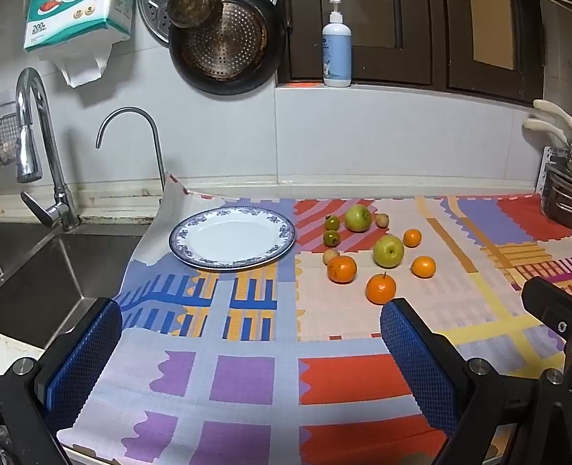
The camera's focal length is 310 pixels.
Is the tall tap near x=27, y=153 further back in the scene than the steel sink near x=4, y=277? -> Nope.
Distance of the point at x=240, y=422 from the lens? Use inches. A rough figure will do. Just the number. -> 10
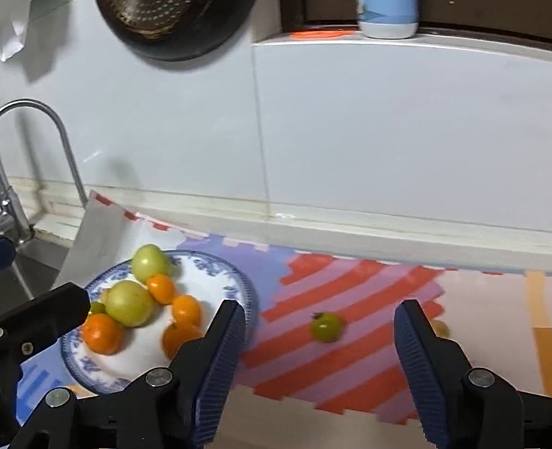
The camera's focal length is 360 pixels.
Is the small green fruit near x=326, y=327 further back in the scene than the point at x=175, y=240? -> Nope.
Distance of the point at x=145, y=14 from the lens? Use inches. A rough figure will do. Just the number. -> 12
